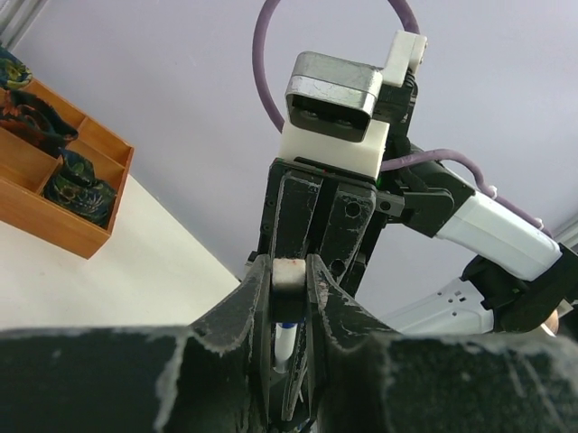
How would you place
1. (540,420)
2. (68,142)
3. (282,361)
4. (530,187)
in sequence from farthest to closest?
(530,187) → (68,142) → (282,361) → (540,420)

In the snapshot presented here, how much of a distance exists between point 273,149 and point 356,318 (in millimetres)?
642

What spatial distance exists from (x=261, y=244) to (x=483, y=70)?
24.30 inches

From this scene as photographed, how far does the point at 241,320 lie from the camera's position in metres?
0.081

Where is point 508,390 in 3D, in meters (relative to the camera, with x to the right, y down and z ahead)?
(0.019, 0.015, 0.031)

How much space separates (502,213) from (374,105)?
0.254 m

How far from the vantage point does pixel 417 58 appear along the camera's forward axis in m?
0.174

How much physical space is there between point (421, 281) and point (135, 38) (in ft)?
2.518

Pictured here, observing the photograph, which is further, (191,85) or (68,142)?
(191,85)

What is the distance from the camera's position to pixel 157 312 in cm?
47.7

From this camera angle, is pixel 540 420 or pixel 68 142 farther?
pixel 68 142

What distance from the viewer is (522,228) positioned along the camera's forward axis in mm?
363

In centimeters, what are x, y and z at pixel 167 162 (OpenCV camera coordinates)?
(-26.1, -10.9, 72.1)

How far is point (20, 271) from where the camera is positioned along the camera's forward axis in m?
0.364

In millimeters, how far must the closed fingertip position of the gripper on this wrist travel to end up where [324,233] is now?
47

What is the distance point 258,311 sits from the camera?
87mm

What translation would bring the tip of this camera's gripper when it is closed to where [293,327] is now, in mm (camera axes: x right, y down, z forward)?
(2, 39, 34)

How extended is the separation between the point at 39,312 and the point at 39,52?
1.889ft

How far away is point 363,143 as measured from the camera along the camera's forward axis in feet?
0.642

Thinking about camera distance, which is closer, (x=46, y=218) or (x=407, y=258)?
(x=46, y=218)

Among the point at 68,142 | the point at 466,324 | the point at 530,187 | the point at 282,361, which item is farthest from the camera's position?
the point at 530,187

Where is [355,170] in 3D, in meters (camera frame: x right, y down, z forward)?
(0.035, -0.026, 0.203)

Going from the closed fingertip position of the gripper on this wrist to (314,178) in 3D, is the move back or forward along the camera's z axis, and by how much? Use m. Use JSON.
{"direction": "forward", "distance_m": 0.042}

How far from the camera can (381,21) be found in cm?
62.3

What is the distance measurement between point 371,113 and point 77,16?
73.6cm

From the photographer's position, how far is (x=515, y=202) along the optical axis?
711 millimetres

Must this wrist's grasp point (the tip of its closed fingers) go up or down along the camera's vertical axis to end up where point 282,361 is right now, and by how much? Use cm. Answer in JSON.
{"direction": "down", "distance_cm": 5.6}
